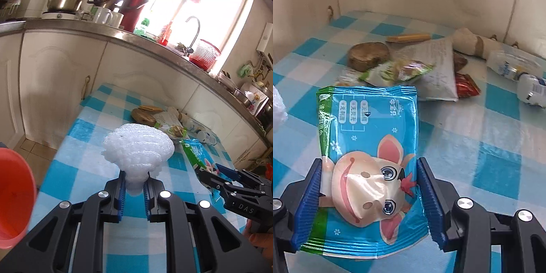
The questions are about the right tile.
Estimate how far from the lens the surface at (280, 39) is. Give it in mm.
Estimated at 568 mm.
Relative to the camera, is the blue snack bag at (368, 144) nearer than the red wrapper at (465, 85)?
yes
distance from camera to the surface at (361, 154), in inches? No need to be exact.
It's roughly 5 in from the lens.
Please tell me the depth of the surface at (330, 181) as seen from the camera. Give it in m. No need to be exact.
The depth is 0.11 m.
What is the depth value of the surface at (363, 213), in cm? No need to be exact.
About 10 cm.
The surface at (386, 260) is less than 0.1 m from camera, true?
no
